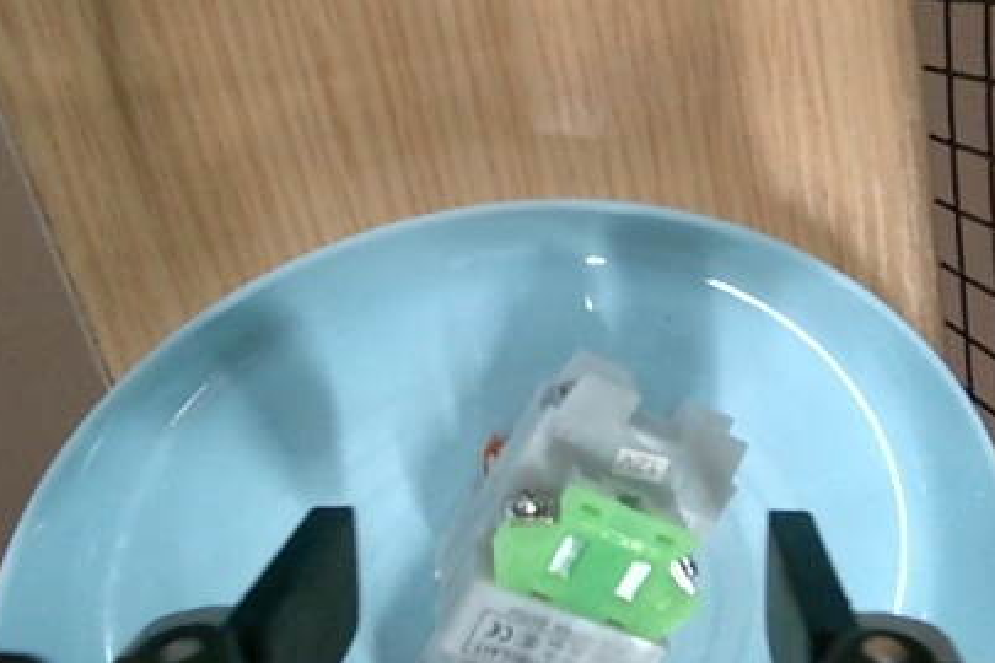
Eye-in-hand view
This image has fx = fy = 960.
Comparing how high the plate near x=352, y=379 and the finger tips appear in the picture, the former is higher.
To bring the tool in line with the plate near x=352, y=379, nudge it left.
